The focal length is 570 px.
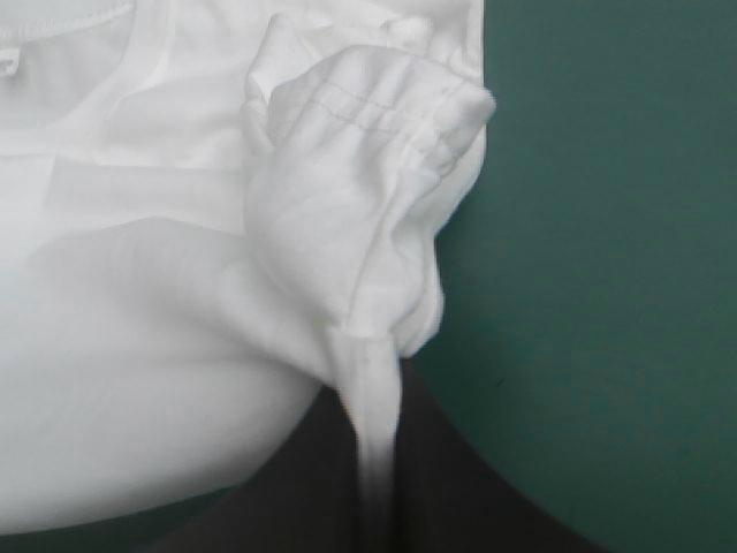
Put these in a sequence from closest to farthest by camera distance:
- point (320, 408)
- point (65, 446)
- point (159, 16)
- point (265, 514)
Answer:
point (265, 514), point (320, 408), point (65, 446), point (159, 16)

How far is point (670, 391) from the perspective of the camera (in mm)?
262

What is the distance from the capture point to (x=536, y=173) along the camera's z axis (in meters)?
0.278

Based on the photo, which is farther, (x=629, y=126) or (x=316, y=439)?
(x=629, y=126)

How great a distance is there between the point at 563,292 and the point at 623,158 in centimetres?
7.0

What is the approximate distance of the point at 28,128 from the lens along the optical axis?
0.279 metres

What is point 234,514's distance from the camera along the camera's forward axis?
0.217 ft

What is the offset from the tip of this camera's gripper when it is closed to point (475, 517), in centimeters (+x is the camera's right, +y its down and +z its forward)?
(1.1, -0.1, -5.6)

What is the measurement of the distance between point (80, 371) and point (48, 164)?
0.337 feet

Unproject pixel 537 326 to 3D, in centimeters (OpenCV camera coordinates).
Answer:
(8.1, 3.7, 27.1)

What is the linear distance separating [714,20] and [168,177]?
26.8 centimetres

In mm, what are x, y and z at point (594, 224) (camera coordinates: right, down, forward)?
(108, -12, 272)

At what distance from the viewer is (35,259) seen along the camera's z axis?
253 mm

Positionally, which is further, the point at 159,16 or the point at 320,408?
the point at 159,16

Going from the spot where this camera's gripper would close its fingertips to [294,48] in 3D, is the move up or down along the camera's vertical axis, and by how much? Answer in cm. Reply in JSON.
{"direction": "up", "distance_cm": 12.8}

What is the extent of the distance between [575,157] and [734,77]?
8.1 cm

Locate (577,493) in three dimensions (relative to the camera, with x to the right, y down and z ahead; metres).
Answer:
(0.096, 0.112, 0.263)

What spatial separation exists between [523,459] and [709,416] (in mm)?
85

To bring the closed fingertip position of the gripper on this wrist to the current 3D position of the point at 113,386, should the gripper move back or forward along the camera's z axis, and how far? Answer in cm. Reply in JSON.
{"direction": "forward", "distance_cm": 11.0}

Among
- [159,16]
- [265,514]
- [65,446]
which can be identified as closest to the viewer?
[265,514]

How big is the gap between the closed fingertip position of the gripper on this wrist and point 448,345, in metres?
0.158

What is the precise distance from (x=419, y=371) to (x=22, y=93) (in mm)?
239

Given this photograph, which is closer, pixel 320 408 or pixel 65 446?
pixel 320 408

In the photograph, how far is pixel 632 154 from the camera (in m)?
0.273

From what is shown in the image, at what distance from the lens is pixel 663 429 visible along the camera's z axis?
0.855 feet

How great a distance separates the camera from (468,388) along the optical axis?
0.272 metres

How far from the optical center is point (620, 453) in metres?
0.262
